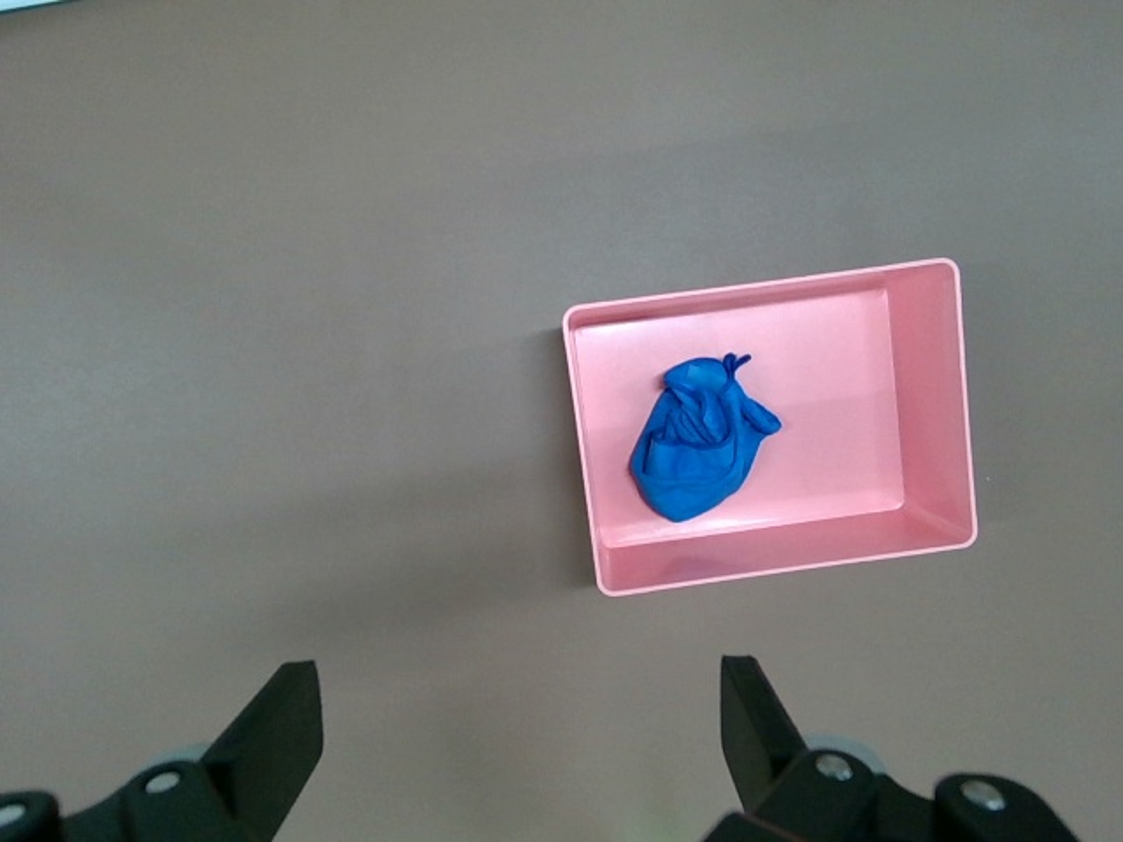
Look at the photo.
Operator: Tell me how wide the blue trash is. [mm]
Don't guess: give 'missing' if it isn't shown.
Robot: ~106mm
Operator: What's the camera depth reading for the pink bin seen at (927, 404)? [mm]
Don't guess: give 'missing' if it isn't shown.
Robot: ~596mm
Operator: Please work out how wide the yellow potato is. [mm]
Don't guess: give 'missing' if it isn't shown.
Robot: missing
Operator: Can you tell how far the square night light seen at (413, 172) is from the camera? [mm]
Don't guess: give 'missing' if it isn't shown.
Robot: missing
